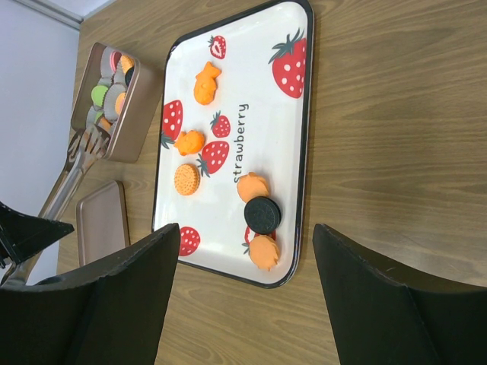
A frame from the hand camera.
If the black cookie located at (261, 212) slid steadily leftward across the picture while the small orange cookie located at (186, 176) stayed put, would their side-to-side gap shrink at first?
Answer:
yes
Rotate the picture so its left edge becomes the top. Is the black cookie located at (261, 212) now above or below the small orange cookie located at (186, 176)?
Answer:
below
